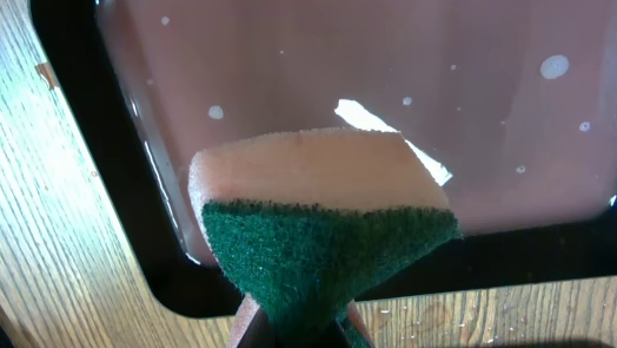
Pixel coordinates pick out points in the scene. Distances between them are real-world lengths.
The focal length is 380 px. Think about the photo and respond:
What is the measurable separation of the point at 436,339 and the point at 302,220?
0.809 ft

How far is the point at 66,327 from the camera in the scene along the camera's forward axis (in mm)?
275

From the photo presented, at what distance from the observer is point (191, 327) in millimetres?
272

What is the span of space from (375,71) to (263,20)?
59 millimetres

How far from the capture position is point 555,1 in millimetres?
176

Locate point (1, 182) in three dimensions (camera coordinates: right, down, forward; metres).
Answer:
(-0.189, 0.005, 0.225)

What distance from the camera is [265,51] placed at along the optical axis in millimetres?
188

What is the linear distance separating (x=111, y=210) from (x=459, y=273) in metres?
0.208

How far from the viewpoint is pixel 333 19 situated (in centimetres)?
18.1

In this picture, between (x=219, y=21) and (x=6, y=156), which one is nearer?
(x=219, y=21)

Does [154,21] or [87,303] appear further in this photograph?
[87,303]

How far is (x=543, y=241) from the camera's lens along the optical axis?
0.706 ft

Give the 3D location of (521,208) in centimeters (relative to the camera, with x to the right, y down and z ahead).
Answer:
(12.0, 1.9, 21.9)

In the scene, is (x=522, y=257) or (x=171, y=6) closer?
(x=171, y=6)

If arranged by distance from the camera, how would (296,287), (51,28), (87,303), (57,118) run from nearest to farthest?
(296,287)
(51,28)
(57,118)
(87,303)

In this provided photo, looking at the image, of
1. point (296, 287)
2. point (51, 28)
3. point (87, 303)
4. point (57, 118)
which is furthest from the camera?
point (87, 303)

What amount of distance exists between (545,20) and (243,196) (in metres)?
0.178

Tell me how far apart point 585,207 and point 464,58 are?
0.369 feet

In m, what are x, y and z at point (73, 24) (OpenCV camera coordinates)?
(-0.106, -0.068, 0.169)

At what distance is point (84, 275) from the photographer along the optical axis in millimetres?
253

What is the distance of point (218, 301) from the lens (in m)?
0.218

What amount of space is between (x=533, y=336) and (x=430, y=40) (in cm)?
21.7

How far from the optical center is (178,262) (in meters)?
0.231
